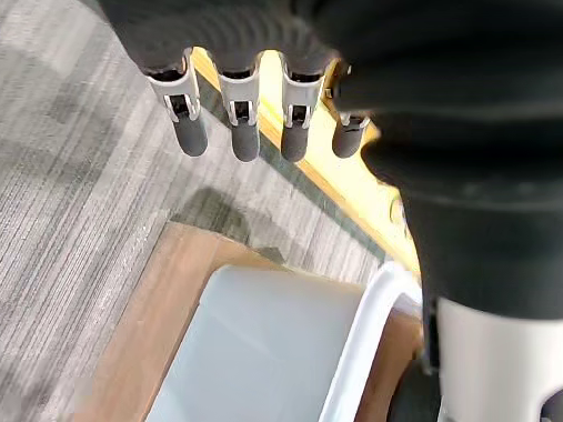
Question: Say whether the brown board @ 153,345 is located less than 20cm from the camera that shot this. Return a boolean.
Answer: False

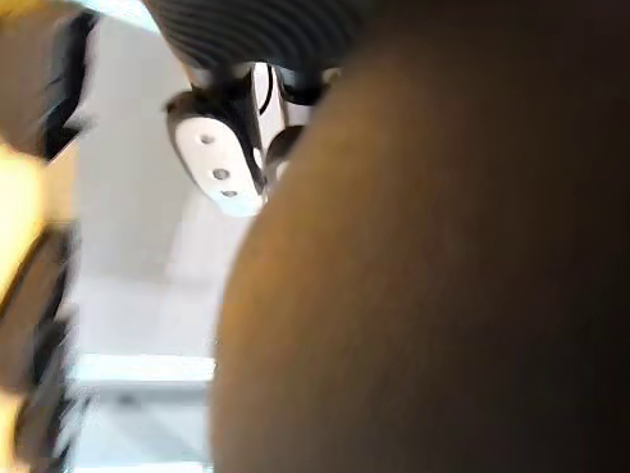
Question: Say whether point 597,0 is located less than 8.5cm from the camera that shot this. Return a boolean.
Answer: True

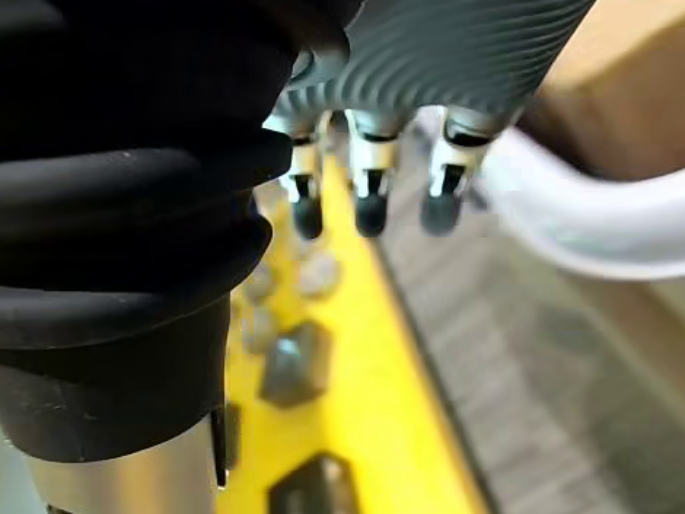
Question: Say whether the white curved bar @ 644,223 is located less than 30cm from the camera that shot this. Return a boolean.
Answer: True

